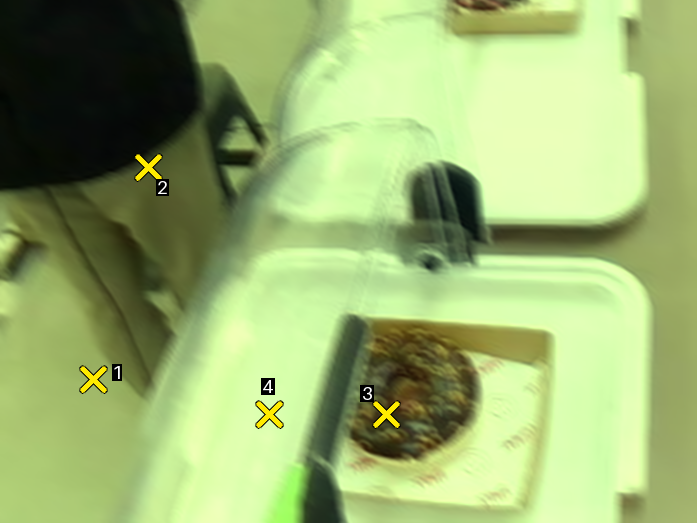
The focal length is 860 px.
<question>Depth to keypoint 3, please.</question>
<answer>About 21.6 in</answer>
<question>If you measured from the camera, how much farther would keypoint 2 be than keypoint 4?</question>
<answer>About 18.4 in</answer>
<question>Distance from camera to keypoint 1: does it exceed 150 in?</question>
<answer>Nope</answer>
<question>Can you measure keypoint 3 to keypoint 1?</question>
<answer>About 57.3 in</answer>
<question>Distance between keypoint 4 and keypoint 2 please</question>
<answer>About 21.8 in</answer>
